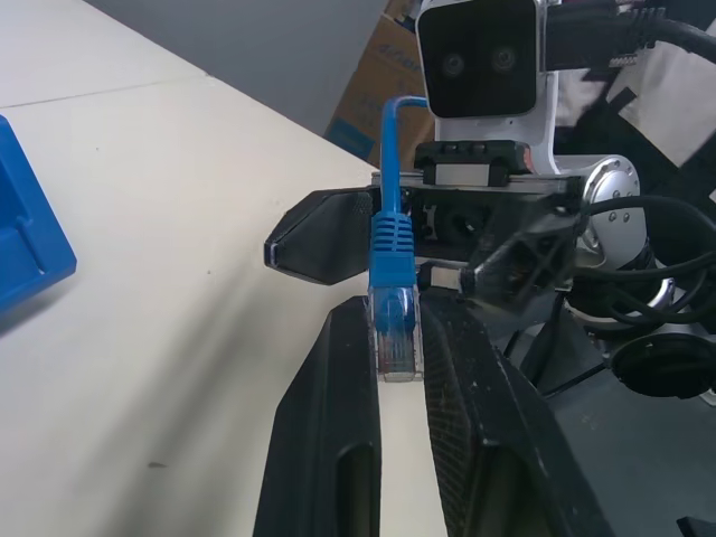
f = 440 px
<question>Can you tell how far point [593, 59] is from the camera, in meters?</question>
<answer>It's about 0.16 meters away.</answer>
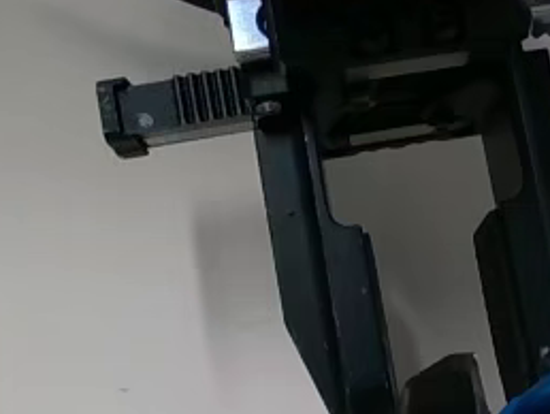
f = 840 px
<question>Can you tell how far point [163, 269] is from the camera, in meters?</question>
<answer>It's about 0.19 meters away.</answer>
